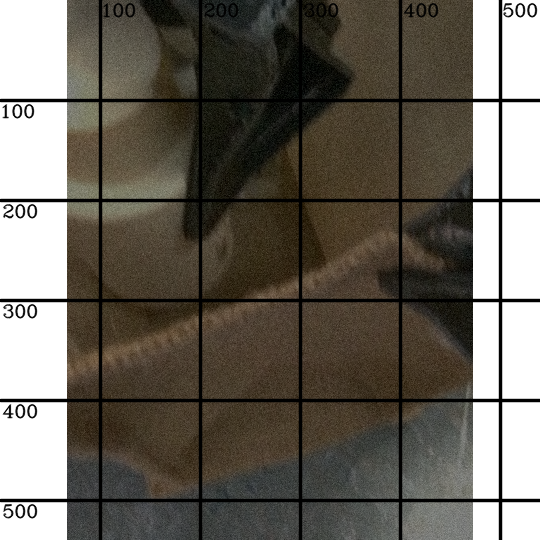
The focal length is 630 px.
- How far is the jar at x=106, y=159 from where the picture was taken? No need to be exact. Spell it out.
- eight inches
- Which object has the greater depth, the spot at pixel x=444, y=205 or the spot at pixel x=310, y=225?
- the spot at pixel x=310, y=225
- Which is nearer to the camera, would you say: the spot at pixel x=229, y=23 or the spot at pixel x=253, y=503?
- the spot at pixel x=229, y=23
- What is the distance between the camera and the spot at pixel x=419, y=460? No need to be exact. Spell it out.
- thirteen inches
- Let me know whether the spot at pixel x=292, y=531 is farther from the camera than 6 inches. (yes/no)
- yes
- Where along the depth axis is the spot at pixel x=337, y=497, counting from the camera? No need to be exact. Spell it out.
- thirteen inches
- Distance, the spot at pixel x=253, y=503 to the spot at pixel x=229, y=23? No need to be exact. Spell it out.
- eleven inches
